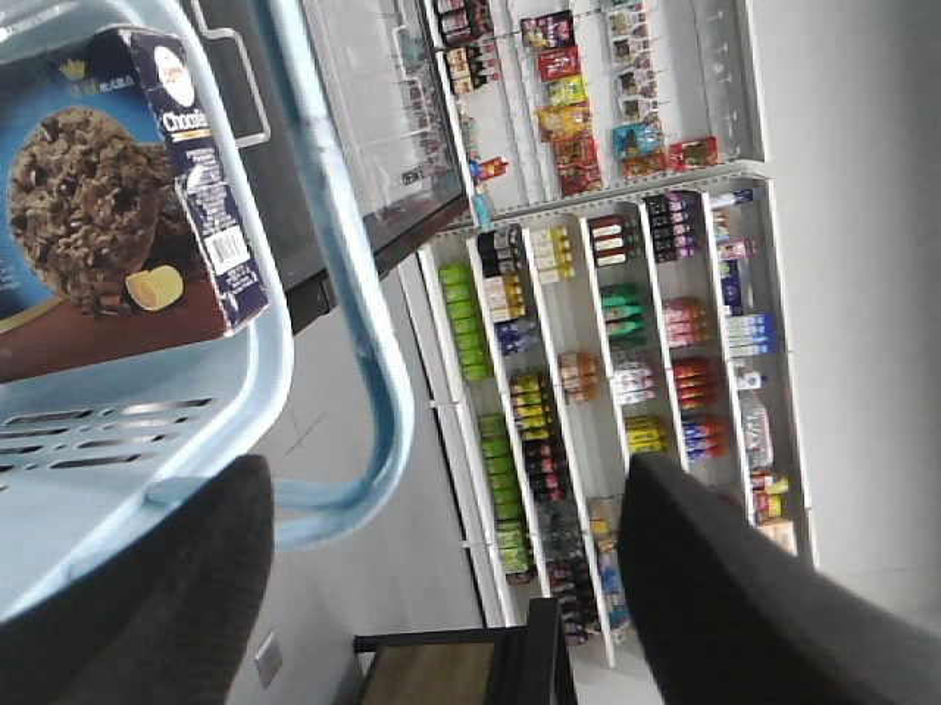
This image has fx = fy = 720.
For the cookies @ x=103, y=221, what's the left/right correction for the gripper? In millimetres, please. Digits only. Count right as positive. -133
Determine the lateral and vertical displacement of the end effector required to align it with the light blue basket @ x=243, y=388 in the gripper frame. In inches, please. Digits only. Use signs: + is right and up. -3.5, -2.9
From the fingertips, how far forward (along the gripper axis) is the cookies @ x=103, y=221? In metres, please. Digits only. 0.180
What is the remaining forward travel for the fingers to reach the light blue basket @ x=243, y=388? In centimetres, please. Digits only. 18.7
